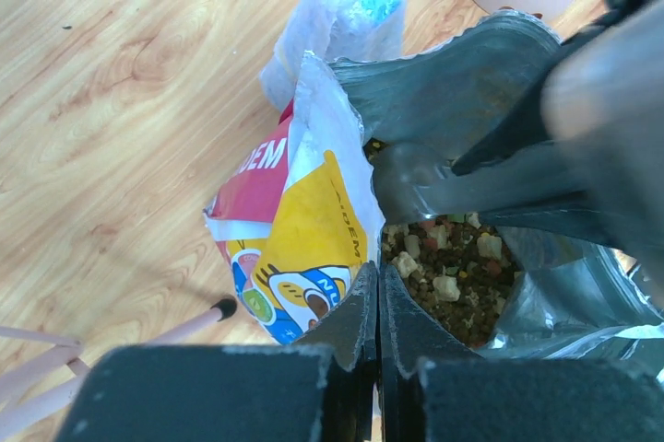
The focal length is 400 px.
Question: How far should I advance the hand so its fingertips are level with the scoop? Answer in cm. Leave out the unit.
Answer: 7.4

Question: Sideways move to line up with the scoop, please. Answer in cm.
Answer: 2.2 to the right

Question: Gripper aimed at the bag @ 336,28, within 1.5 centimetres? Return a boolean.
Answer: false

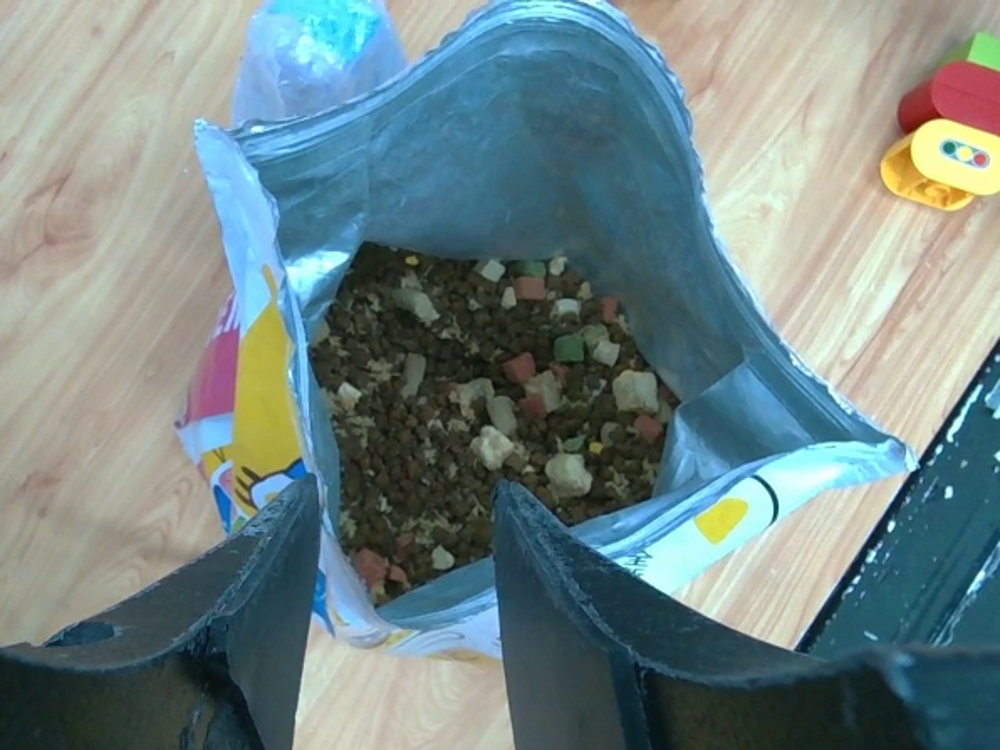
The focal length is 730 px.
Question: How far should I advance the hand so its fingertips are level with the bag @ 554,171? Answer in cm. Leave out the unit.
Answer: 18.0

Question: Sideways move to line up with the bag @ 554,171, please. Answer in cm.
Answer: 5.8 to the right

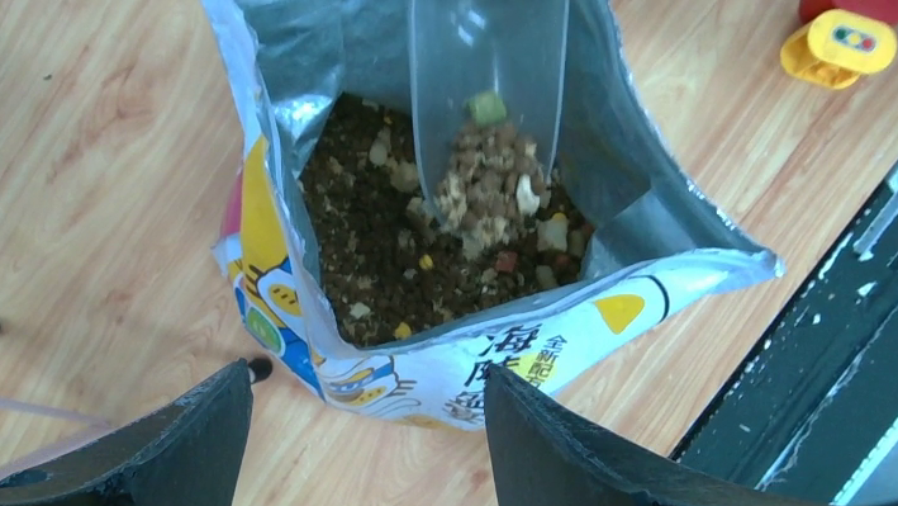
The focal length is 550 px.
Question: How far should I advance the hand so its fingertips are level with the translucent scoop? Answer in cm. Leave out the unit.
Answer: 19.7

Question: Sideways move to line up with the translucent scoop, please. Answer in cm.
Answer: 5.9 to the right

